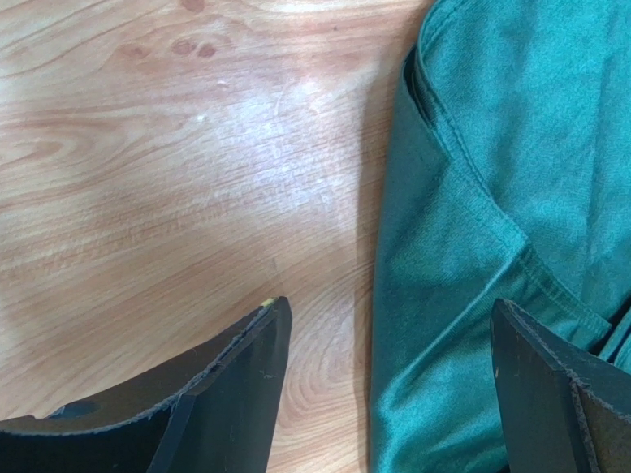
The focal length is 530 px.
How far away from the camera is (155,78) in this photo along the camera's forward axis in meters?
0.131

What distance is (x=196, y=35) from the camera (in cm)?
13.3

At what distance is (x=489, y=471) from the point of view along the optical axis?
201 mm

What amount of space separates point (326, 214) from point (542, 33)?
0.098 metres

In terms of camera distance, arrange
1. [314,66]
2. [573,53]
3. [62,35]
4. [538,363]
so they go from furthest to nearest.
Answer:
1. [573,53]
2. [314,66]
3. [62,35]
4. [538,363]

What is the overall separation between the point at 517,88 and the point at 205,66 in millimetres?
103

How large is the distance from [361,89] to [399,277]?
0.193 feet

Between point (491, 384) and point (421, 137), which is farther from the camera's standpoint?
point (491, 384)

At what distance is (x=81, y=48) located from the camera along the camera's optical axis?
0.125 meters

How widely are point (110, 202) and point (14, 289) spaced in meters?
0.028

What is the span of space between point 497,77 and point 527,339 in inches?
3.88

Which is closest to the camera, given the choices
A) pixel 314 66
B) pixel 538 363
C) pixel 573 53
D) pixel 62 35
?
pixel 538 363

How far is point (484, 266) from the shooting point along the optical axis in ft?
0.578

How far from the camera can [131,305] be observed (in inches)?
5.51

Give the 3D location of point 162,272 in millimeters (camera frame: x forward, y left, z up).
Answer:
(141, 38, -9)

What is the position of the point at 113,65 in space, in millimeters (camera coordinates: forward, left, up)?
(128, 45, 39)

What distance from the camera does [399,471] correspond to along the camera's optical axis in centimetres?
18.4

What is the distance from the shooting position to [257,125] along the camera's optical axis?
143 mm

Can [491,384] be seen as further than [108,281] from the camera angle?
Yes

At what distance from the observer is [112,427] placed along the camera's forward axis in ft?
0.209

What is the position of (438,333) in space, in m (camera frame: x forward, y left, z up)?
(0.176, -0.042, -0.033)

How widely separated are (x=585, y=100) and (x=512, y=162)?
43mm

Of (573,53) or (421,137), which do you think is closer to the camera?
(421,137)
